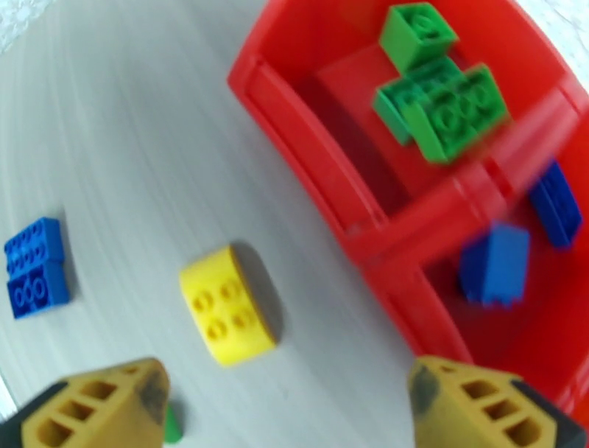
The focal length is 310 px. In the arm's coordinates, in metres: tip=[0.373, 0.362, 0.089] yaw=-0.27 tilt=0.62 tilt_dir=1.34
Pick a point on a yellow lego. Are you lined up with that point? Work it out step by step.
Yellow lego: at (234, 330)
Spot straight below the gripper: (300, 332)
Offset right in the image ~ -0.033 m
Offset up in the image ~ 0.004 m
Image right, in the arm's axes = (cos(yaw), sin(yaw)) = (cos(-0.27), sin(-0.27)) = (0.964, -0.267)
Image up, in the arm's axes = (-sin(yaw), cos(yaw)) = (0.267, 0.964)
Move = offset right * image right + offset up * image up = -0.033 * (0.964, -0.267) + 0.004 * (0.267, 0.964) = (-0.031, 0.013) m
New position = tip + move = (0.373, 0.362) + (-0.031, 0.013) = (0.342, 0.375) m
Length of the move = sqrt((-0.031)**2 + 0.013**2) = 0.034 m
Lined up (within 0.02 m)? 0.034 >= 0.02, so no
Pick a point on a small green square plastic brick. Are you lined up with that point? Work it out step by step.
Small green square plastic brick: at (416, 36)
Spot straight below the gripper: (300, 332)
Offset right in the image ~ 0.068 m
Offset up in the image ~ 0.160 m
Image right, in the arm's axes = (cos(yaw), sin(yaw)) = (cos(-0.27), sin(-0.27)) = (0.964, -0.267)
Image up, in the arm's axes = (-sin(yaw), cos(yaw)) = (0.267, 0.964)
Move = offset right * image right + offset up * image up = 0.068 * (0.964, -0.267) + 0.160 * (0.267, 0.964) = (0.108, 0.136) m
New position = tip + move = (0.373, 0.362) + (0.108, 0.136) = (0.481, 0.498) m
Length of the move = sqrt(0.108**2 + 0.136**2) = 0.174 m
Lined up (within 0.02 m)? 0.174 >= 0.02, so no
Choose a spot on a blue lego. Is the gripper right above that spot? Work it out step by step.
Blue lego: at (493, 263)
Spot straight below the gripper: (300, 332)
Offset right in the image ~ 0.100 m
Offset up in the image ~ 0.034 m
Image right, in the arm's axes = (cos(yaw), sin(yaw)) = (cos(-0.27), sin(-0.27)) = (0.964, -0.267)
Image up, in the arm's axes = (-sin(yaw), cos(yaw)) = (0.267, 0.964)
Move = offset right * image right + offset up * image up = 0.100 * (0.964, -0.267) + 0.034 * (0.267, 0.964) = (0.105, 0.006) m
New position = tip + move = (0.373, 0.362) + (0.105, 0.006) = (0.478, 0.368) m
Length of the move = sqrt(0.105**2 + 0.006**2) = 0.105 m
Lined up (within 0.02 m)? 0.105 >= 0.02, so no
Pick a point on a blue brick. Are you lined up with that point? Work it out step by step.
Blue brick: at (40, 289)
Spot straight below the gripper: (300, 332)
Offset right in the image ~ -0.185 m
Offset up in the image ~ 0.013 m
Image right, in the arm's axes = (cos(yaw), sin(yaw)) = (cos(-0.27), sin(-0.27)) = (0.964, -0.267)
Image up, in the arm's axes = (-sin(yaw), cos(yaw)) = (0.267, 0.964)
Move = offset right * image right + offset up * image up = -0.185 * (0.964, -0.267) + 0.013 * (0.267, 0.964) = (-0.175, 0.062) m
New position = tip + move = (0.373, 0.362) + (-0.175, 0.062) = (0.198, 0.424) m
Length of the move = sqrt((-0.175)**2 + 0.062**2) = 0.186 m
Lined up (within 0.02 m)? 0.186 >= 0.02, so no
